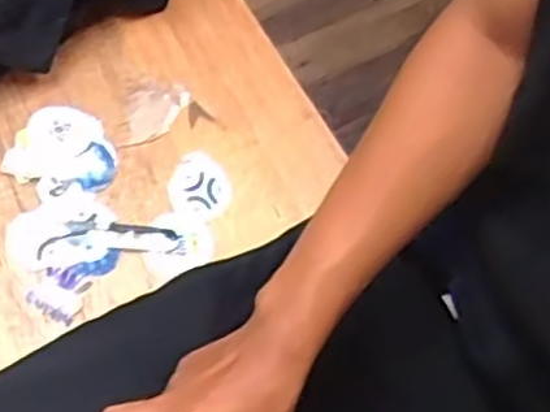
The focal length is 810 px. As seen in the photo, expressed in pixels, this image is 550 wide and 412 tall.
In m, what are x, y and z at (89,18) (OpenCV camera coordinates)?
(-0.187, -0.189, 0.802)

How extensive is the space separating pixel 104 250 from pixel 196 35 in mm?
256

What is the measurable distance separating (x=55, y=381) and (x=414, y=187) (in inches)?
11.85

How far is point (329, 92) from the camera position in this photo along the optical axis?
174.5 centimetres

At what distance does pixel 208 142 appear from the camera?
2.651ft

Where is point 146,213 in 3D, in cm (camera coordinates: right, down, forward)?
(-12.3, 0.8, 77.2)

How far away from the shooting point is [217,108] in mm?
821

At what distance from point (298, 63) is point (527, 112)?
1316 millimetres

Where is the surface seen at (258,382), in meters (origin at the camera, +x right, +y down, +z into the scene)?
(-0.011, 0.116, 0.538)

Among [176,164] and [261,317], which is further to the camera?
[176,164]

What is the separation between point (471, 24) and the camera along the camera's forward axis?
18.65 inches

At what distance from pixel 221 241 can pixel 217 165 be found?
78 mm

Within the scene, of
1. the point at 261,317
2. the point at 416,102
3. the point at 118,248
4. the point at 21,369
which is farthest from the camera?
the point at 118,248

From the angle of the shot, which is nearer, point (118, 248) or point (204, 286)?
point (204, 286)

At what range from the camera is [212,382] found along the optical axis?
1.797 ft

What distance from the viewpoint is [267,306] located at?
554mm

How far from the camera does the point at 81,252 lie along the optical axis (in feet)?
2.457

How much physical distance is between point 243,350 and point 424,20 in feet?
4.726

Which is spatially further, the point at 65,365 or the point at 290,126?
the point at 290,126

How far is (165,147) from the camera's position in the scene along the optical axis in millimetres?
799

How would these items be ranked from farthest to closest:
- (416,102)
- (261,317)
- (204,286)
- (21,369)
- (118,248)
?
1. (118,248)
2. (204,286)
3. (21,369)
4. (261,317)
5. (416,102)

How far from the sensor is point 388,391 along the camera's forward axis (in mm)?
756

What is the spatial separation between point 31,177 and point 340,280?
38.0 centimetres
